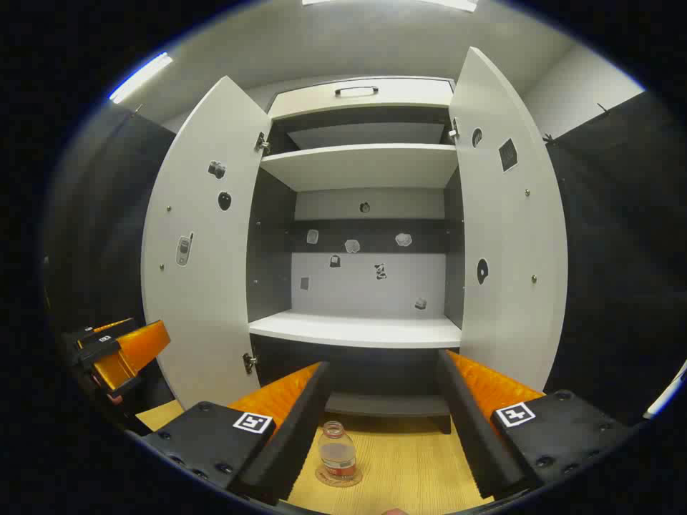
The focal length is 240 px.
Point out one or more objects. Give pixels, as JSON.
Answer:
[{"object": "metal handle", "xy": [357, 88]}]

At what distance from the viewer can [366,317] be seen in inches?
26.98

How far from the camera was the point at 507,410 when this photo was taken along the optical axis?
5.2cm

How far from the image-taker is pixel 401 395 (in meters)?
0.488

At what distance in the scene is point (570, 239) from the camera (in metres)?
0.659

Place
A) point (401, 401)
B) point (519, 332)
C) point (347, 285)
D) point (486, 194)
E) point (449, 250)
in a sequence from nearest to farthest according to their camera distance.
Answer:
point (519, 332) → point (486, 194) → point (401, 401) → point (449, 250) → point (347, 285)

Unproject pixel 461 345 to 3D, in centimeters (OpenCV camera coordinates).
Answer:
(23.2, 20.1, 38.2)

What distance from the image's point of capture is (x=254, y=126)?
441 millimetres

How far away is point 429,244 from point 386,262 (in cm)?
16.0

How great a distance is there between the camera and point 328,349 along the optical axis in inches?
30.00

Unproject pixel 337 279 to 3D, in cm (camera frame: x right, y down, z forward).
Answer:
(-2.2, 8.5, 78.6)

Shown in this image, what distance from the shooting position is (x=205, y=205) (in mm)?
353

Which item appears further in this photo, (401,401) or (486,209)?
(401,401)

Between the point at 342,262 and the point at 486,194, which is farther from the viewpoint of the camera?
the point at 342,262

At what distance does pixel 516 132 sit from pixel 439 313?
664 millimetres

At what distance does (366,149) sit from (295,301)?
2.014 ft

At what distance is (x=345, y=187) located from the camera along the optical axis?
2.409 ft

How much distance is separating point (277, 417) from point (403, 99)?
666mm
